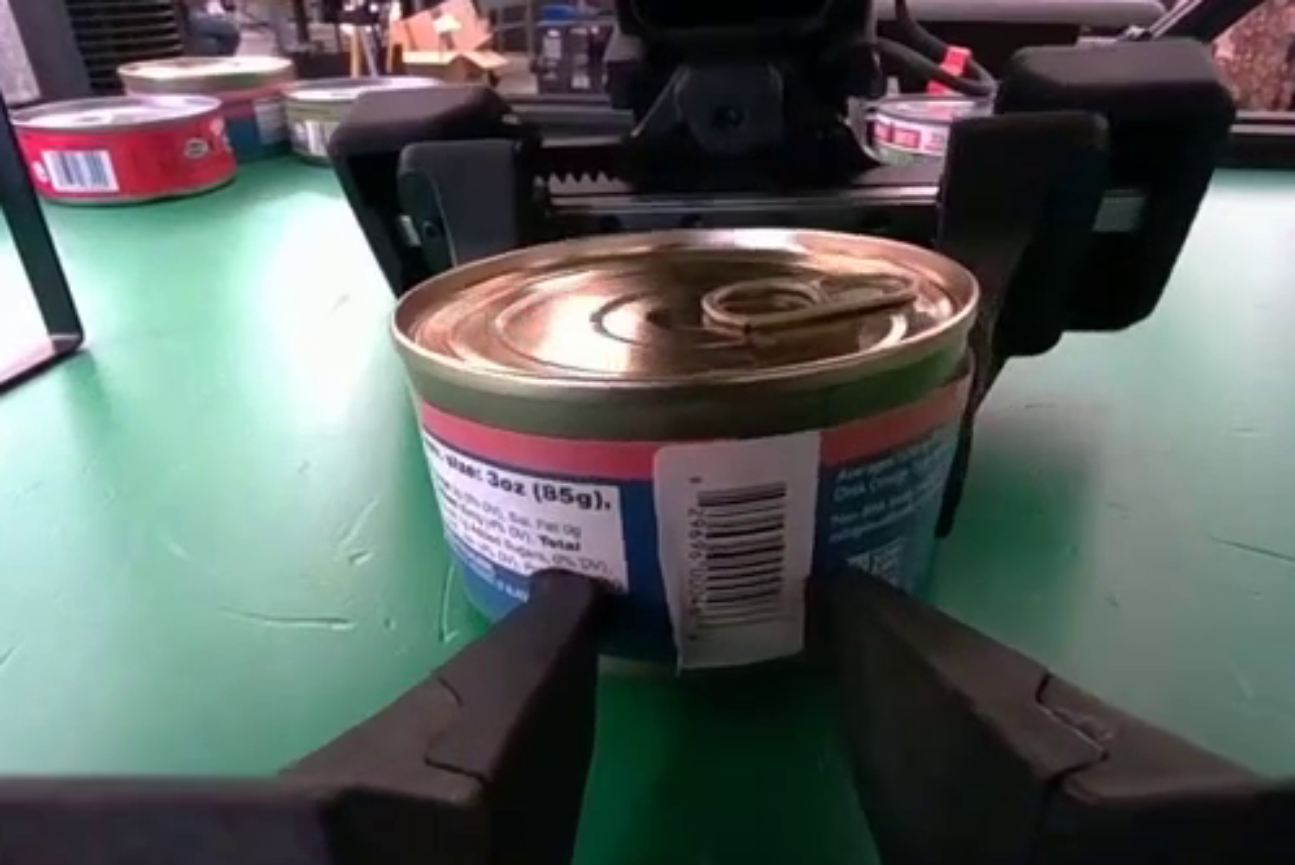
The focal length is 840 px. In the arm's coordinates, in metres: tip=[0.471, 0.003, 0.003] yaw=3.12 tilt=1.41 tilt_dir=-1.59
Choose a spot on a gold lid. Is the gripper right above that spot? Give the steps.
Gold lid: pixel (678, 307)
Going straight down, the gripper lands at: (715, 600)
Gap right in the picture ~ -0.004 m
Gap up in the picture ~ 0.036 m
Picture right, in the arm's axes = (cos(yaw), sin(yaw)) = (cos(3.12), sin(3.12)) = (-1.000, 0.022)
Picture up, in the arm's axes = (-sin(yaw), cos(yaw)) = (-0.022, -1.000)
Move = gap right * picture right + gap up * picture up = -0.004 * (-1.000, 0.022) + 0.036 * (-0.022, -1.000) = (0.003, -0.036) m
Target = tip + move = (0.471, 0.003) + (0.003, -0.036) = (0.474, -0.033) m
Distance to move = sqrt(0.003**2 + (-0.036)**2) = 0.036 m
Lined up (within 0.02 m)? 0.036 >= 0.02, so no
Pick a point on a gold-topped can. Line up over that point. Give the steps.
Gold-topped can: pixel (691, 385)
Going straight down, the gripper lands at: (715, 600)
Gap right in the picture ~ -0.004 m
Gap up in the picture ~ -0.002 m
Picture right, in the arm's axes = (cos(yaw), sin(yaw)) = (cos(3.12), sin(3.12)) = (-1.000, 0.022)
Picture up, in the arm's axes = (-sin(yaw), cos(yaw)) = (-0.022, -1.000)
Move = gap right * picture right + gap up * picture up = -0.004 * (-1.000, 0.022) + (-0.002) * (-0.022, -1.000) = (0.004, 0.002) m
Target = tip + move = (0.471, 0.003) + (0.004, 0.002) = (0.475, 0.005) m
Distance to move = sqrt(0.004**2 + 0.002**2) = 0.004 m
Lined up before the move (within 0.02 m)? 0.004 < 0.02, so yes
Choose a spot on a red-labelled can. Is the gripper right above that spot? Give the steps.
Red-labelled can: pixel (120, 149)
Going straight down, the gripper lands at: (715, 600)
Gap right in the picture ~ -0.264 m
Gap up in the picture ~ 0.341 m
Picture right, in the arm's axes = (cos(yaw), sin(yaw)) = (cos(3.12), sin(3.12)) = (-1.000, 0.022)
Picture up, in the arm's axes = (-sin(yaw), cos(yaw)) = (-0.022, -1.000)
Move = gap right * picture right + gap up * picture up = -0.264 * (-1.000, 0.022) + 0.341 * (-0.022, -1.000) = (0.256, -0.347) m
Target = tip + move = (0.471, 0.003) + (0.256, -0.347) = (0.727, -0.344) m
Distance to move = sqrt(0.256**2 + (-0.347)**2) = 0.431 m
Lined up (within 0.02 m)? 0.431 >= 0.02, so no
